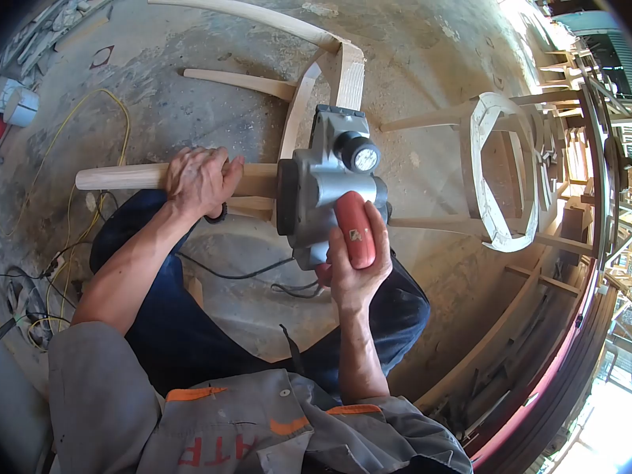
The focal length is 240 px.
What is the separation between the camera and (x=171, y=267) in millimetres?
338

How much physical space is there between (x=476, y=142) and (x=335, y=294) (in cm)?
53.6

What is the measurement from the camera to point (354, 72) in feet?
1.13

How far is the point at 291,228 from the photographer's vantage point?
1.186ft

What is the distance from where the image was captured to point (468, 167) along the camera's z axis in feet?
1.65

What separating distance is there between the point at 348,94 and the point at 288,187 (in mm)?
187

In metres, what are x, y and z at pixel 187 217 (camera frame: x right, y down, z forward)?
(-0.175, -0.028, 0.298)

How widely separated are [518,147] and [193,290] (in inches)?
59.13

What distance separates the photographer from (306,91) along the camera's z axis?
2.172ft

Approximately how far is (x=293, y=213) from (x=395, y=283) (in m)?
0.35

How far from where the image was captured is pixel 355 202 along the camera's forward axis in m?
0.30

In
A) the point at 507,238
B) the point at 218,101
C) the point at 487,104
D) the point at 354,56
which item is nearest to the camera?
the point at 354,56

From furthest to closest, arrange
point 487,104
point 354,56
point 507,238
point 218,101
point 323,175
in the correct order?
point 218,101 > point 507,238 > point 487,104 > point 354,56 > point 323,175

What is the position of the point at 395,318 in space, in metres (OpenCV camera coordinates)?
(0.178, 0.181, 0.504)

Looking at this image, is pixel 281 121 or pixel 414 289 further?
pixel 281 121

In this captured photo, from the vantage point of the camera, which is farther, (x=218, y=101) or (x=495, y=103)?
(x=218, y=101)

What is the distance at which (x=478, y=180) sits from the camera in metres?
0.51

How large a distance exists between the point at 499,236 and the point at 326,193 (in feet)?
1.99

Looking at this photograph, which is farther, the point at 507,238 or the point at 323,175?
the point at 507,238

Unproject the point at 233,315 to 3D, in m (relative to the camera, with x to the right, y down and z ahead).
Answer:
(-0.307, 0.288, 0.836)

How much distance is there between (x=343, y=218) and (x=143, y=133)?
79.8 centimetres

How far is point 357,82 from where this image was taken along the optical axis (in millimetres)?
347

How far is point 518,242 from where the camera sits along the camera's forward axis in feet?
2.04
